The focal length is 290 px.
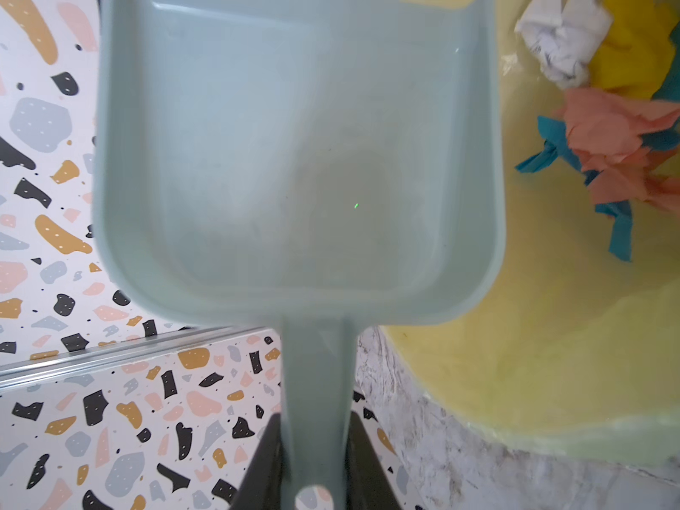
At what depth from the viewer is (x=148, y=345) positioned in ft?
1.840

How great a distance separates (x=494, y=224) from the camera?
0.097 m

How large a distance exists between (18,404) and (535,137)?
0.808m

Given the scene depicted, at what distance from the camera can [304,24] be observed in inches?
4.04

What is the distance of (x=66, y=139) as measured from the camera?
328 millimetres

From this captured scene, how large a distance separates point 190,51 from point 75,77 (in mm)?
349

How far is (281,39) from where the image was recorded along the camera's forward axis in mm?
102

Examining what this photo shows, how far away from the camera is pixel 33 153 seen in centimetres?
31.8

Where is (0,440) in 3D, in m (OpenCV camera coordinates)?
(-0.551, 0.280, 0.393)

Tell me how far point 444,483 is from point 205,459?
1.353 feet

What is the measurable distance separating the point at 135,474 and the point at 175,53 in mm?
606

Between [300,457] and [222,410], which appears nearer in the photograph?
[300,457]

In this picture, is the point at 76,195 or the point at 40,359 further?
the point at 40,359

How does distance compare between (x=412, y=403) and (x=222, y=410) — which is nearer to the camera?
(x=412, y=403)

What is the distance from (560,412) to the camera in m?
0.096

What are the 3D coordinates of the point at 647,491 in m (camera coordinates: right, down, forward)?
(0.279, 0.202, 0.282)

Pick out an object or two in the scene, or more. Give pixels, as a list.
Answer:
- dustpan (296, 154)

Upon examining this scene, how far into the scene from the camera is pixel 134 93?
3.35 inches
